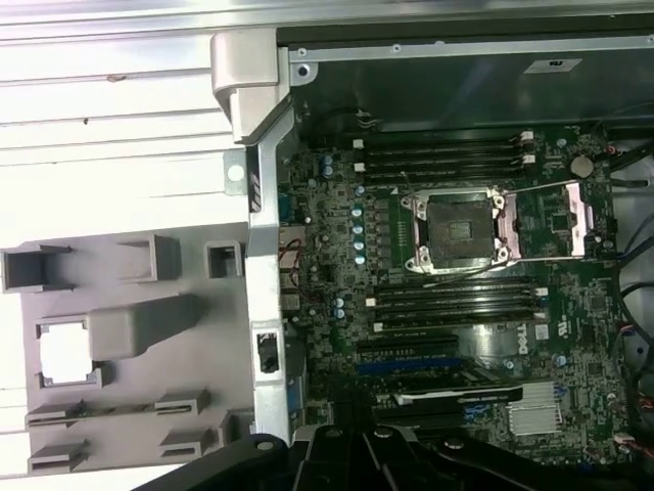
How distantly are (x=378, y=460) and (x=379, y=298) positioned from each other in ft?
0.842

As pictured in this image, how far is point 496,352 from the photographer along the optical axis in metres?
0.358

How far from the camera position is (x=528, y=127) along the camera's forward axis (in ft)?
1.197

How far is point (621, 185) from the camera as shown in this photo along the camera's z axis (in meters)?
0.379

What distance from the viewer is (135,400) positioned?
1.182 ft

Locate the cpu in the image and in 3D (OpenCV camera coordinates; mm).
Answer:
(65, 353), at (-225, 89, 345)

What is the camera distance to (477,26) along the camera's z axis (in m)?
0.213

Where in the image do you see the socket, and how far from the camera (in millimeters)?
(455,231), 358 millimeters

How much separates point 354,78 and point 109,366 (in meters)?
0.319

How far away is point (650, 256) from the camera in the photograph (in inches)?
14.86

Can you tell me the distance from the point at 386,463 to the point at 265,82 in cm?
18.5

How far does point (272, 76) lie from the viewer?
0.209m

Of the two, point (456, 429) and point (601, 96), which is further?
point (456, 429)

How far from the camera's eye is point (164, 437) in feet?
1.176

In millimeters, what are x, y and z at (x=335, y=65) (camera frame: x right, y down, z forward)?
(5, -100, 219)

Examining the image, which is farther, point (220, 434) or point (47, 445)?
point (47, 445)

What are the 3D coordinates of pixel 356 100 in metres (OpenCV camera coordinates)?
(0.021, -0.105, 0.284)

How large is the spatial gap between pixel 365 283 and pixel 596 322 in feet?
0.697

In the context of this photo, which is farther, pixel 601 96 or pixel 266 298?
pixel 601 96
